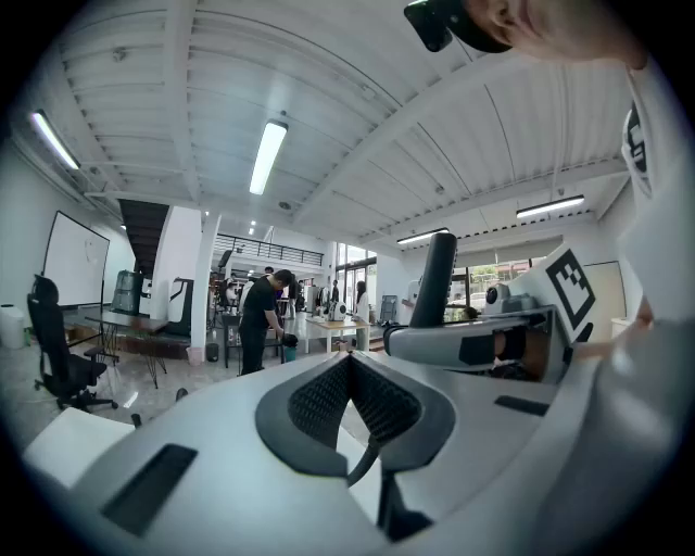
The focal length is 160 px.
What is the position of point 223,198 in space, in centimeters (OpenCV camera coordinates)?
(-220.0, -135.1, 236.5)

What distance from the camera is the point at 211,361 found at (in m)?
2.075

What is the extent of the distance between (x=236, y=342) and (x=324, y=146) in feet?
10.160

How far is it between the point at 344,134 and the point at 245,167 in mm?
1374

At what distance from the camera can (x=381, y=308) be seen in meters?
5.845

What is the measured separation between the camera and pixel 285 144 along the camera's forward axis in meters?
1.462

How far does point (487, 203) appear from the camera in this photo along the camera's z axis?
1.927m

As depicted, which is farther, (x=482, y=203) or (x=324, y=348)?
(x=324, y=348)

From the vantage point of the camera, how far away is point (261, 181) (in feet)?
5.409

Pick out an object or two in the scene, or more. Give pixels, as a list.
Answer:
- hose (363, 465)

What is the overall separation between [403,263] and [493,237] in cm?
261.1

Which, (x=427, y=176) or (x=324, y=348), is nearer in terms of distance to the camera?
(x=427, y=176)

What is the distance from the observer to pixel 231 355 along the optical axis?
97.24 inches

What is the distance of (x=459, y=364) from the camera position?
0.288ft

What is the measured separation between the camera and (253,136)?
129.3 cm

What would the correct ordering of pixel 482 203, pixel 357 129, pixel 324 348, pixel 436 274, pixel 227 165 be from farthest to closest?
pixel 324 348
pixel 482 203
pixel 227 165
pixel 357 129
pixel 436 274

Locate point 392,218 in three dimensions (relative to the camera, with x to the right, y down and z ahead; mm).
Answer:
(925, -1117, 3165)

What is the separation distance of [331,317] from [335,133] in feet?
9.699
